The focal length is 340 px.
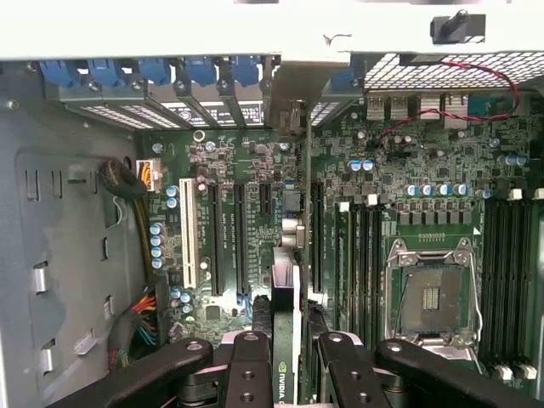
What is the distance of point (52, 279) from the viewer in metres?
0.160

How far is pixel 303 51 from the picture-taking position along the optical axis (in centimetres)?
11.3

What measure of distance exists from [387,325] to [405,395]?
0.200 meters

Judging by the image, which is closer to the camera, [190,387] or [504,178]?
[190,387]

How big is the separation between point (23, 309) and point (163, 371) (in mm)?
95

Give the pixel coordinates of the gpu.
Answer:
(282, 384)

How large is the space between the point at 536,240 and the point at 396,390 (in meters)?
0.260

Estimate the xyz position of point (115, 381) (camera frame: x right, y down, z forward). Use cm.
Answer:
(-3.8, 4.3, 8.1)

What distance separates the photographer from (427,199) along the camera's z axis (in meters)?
0.271

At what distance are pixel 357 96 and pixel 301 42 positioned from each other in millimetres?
55

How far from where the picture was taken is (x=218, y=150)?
26.6 cm

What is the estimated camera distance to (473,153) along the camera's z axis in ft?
0.881

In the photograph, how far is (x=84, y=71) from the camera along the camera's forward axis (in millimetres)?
149

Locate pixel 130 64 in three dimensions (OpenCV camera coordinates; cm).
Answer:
(-6.2, -6.4, 14.7)

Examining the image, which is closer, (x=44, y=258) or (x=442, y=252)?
(x=44, y=258)

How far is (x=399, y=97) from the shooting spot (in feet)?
0.806

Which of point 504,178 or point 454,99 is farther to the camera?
point 504,178

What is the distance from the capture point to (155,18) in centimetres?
11.3
